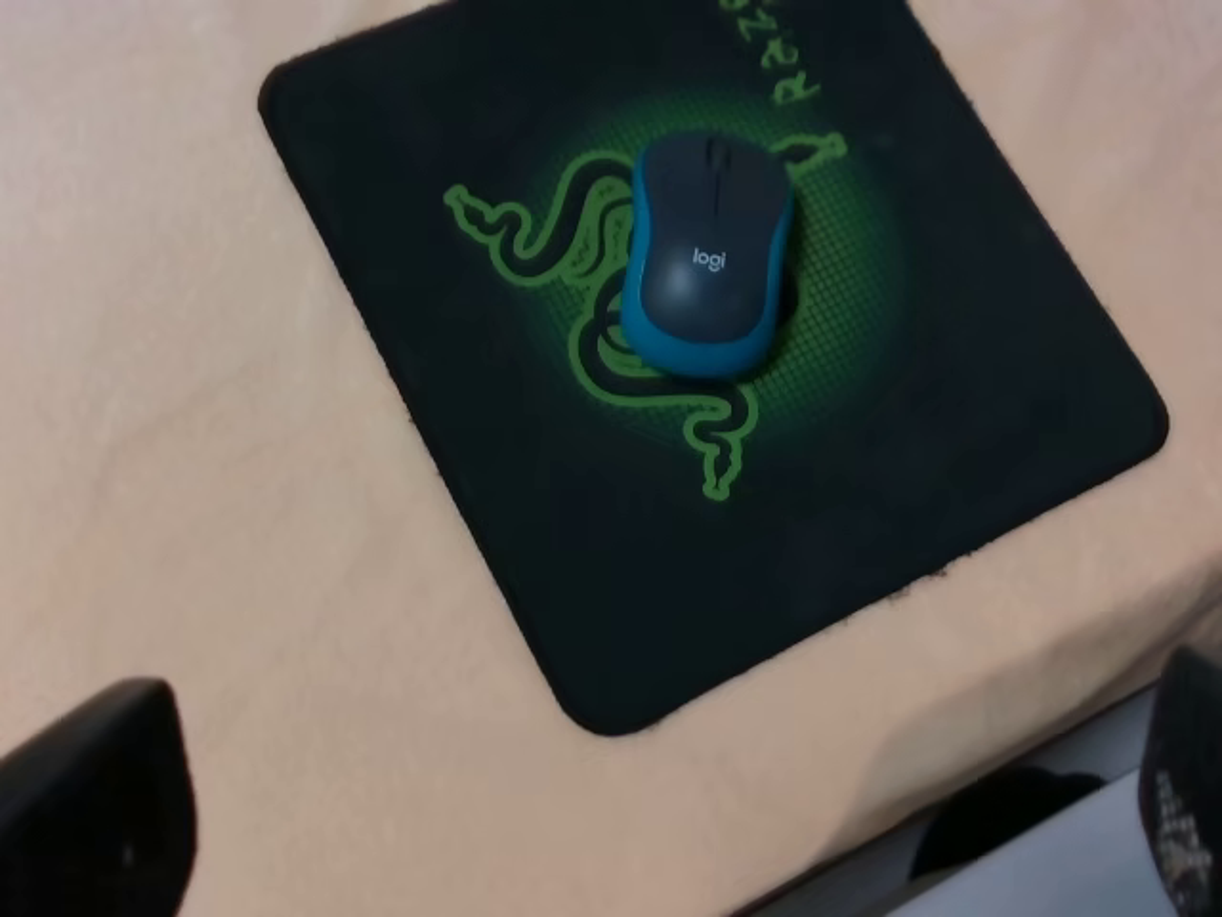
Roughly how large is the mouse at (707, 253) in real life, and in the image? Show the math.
Actual span ≈ 8.8 cm
Opposite edges: (696, 376), (718, 135)
Span in pixels = √((718 - 696)² + (376 - 135)²) = 242 px
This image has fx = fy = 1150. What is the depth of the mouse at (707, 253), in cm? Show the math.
Distance = focal length × actual span / span in pixels = 1150 × 8.8 / 242 = 41.8 cm
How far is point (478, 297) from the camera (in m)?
0.42
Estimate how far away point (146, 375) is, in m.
0.40
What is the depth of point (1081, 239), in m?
0.45
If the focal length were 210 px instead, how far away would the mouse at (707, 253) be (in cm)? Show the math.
Distance = focal length × actual span / span in pixels = 210 × 8.8 / 242 = 7.6 cm
